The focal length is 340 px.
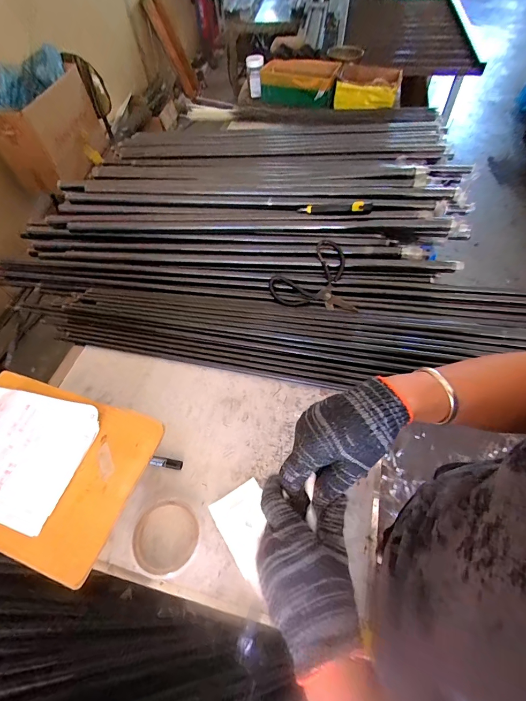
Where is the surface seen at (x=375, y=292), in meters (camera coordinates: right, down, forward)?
(0.229, -0.118, 0.684)

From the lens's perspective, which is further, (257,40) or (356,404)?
(257,40)

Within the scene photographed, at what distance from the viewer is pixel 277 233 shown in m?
0.74

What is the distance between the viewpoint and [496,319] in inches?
25.47

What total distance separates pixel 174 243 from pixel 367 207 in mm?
434

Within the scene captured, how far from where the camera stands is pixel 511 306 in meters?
0.65

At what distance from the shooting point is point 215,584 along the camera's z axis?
1.449ft

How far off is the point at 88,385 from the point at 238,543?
15.48 inches

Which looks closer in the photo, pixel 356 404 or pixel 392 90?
pixel 356 404

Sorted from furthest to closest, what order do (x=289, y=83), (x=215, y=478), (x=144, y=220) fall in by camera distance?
(x=289, y=83) → (x=144, y=220) → (x=215, y=478)

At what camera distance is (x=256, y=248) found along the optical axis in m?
0.74

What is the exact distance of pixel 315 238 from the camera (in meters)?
0.73

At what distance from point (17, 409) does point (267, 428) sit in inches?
14.42

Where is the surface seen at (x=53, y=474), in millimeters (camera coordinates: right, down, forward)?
(-263, 156, 421)

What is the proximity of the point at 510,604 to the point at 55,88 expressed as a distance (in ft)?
7.68

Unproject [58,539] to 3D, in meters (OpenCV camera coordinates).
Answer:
(-0.232, 0.215, 0.381)

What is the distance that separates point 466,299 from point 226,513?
23.36 inches

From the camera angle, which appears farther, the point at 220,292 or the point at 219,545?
the point at 220,292

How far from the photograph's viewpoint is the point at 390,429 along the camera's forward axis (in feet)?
0.98

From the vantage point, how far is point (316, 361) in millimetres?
613

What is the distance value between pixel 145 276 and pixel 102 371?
0.788 feet

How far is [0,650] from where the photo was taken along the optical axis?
0.51 m

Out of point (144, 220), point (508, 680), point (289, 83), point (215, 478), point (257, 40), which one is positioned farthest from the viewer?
point (257, 40)
